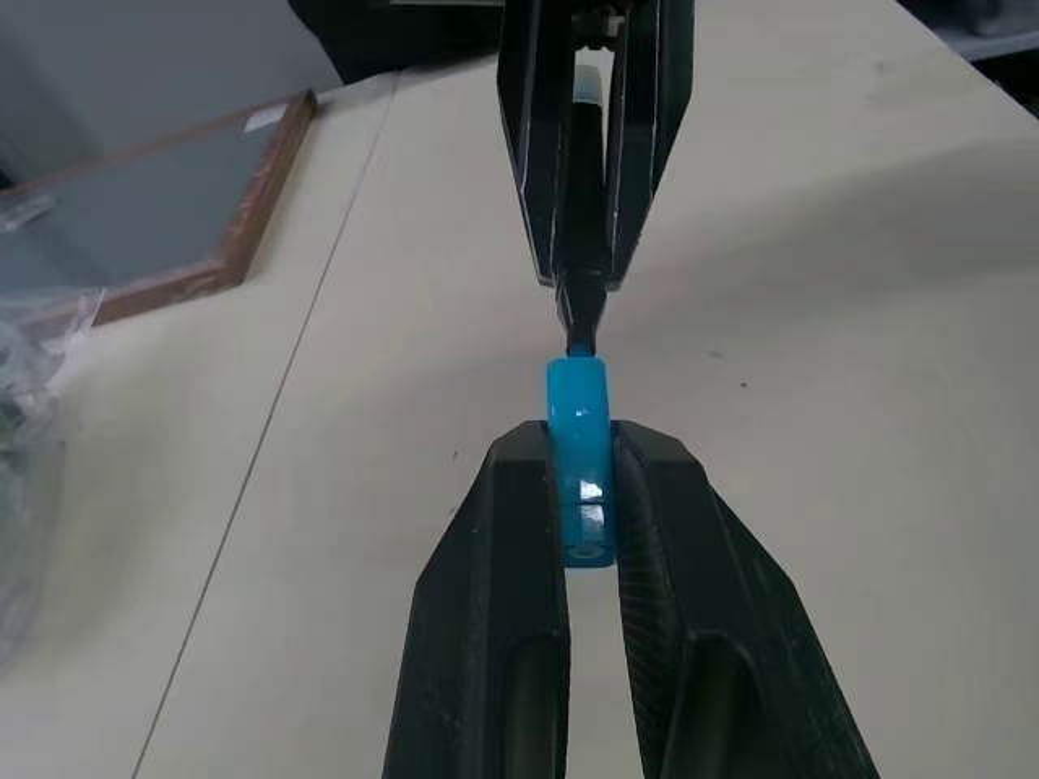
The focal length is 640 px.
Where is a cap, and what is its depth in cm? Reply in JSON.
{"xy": [580, 440], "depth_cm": 9.5}
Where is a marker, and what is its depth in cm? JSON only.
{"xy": [580, 299], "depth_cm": 11.3}
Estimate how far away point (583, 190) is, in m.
0.121
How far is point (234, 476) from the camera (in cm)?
28.3
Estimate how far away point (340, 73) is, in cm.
64.0
